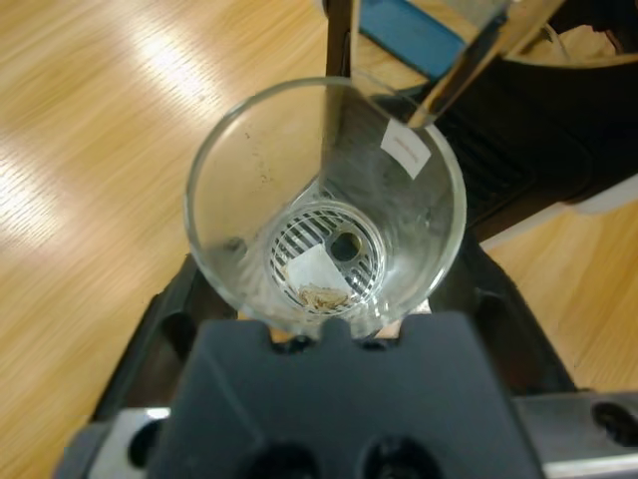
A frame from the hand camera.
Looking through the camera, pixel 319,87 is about 9 cm away.
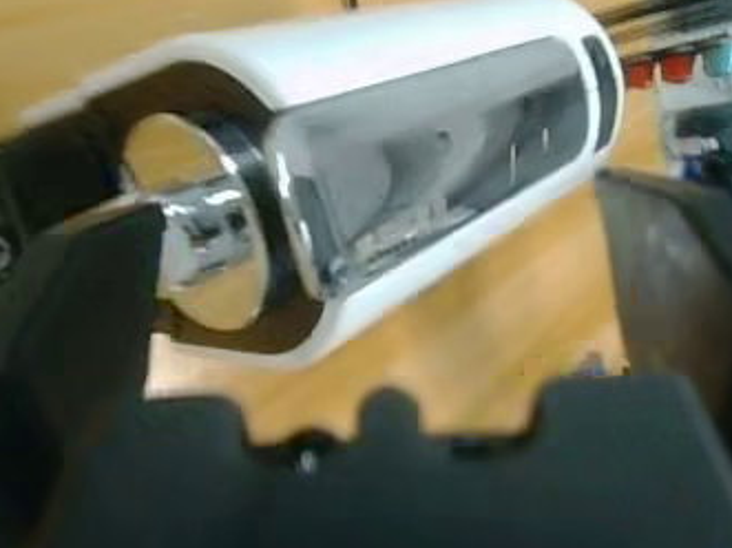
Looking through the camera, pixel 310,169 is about 16 cm away.
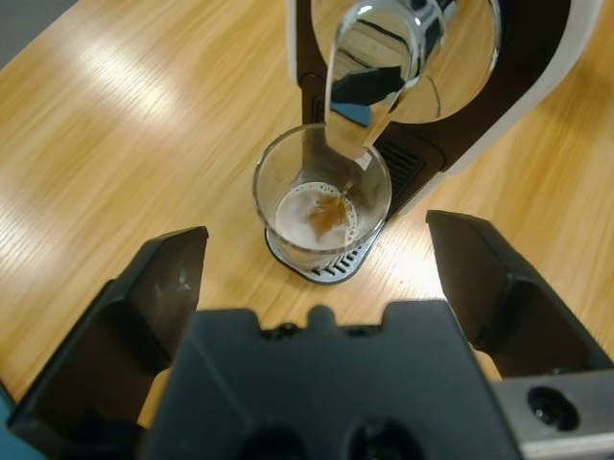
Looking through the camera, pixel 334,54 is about 9 cm away.
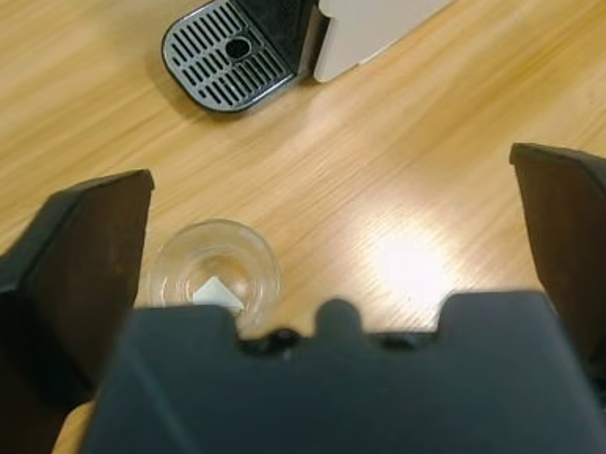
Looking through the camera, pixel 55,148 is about 34 cm away.
